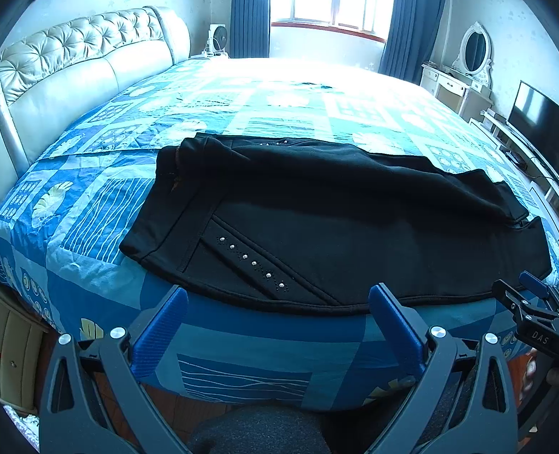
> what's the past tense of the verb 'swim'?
swam
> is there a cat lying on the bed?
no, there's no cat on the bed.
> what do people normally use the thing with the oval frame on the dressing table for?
looking at their reflection
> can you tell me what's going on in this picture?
a black piece of clothing is spread out on a bed in a bedroom, with a two-fingered gripper in front of it.
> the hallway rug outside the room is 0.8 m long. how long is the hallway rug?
0.8 m
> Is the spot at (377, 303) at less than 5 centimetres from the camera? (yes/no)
no
